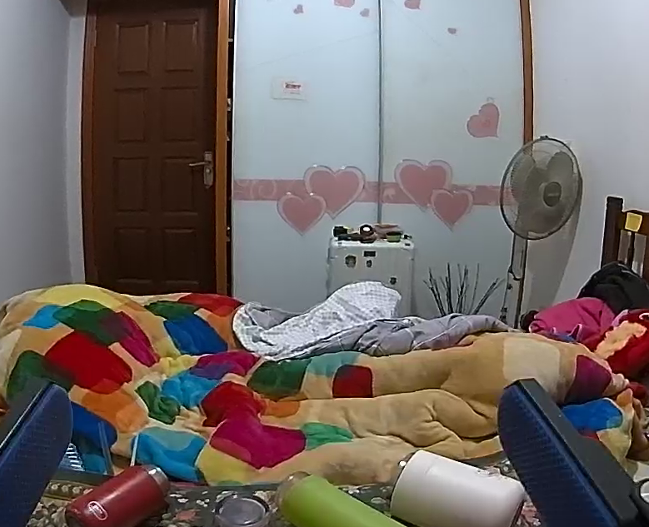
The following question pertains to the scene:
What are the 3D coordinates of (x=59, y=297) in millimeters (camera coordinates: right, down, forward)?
(-633, 88, 1114)

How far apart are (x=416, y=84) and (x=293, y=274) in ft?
3.611

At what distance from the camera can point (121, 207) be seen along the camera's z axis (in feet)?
9.527

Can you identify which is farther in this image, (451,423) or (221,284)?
(221,284)

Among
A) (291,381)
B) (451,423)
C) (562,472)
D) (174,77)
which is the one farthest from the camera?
(174,77)

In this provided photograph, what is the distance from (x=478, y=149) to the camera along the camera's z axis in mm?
2443

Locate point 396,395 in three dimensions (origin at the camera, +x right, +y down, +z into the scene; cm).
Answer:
(13.9, 25.1, 94.7)

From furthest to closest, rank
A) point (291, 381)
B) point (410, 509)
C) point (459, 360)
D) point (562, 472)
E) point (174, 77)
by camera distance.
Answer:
point (174, 77)
point (291, 381)
point (459, 360)
point (410, 509)
point (562, 472)

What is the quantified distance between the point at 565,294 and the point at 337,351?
1524mm

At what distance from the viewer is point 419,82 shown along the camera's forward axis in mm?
2356

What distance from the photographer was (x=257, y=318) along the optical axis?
4.362 ft

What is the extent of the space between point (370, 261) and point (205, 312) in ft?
3.165

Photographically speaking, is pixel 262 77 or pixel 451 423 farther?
pixel 262 77

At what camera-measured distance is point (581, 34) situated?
1.875m

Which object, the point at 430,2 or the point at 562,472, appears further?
the point at 430,2

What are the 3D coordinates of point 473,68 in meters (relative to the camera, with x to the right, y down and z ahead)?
(0.762, -0.965, 2.367)

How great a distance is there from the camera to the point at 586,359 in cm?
93.9

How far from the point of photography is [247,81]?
228.3 cm

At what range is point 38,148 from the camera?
7.843ft

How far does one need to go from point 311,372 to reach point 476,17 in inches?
82.43

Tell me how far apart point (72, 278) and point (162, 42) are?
61.62 inches

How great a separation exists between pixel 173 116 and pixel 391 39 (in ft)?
4.408

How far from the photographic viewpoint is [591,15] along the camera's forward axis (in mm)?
1769
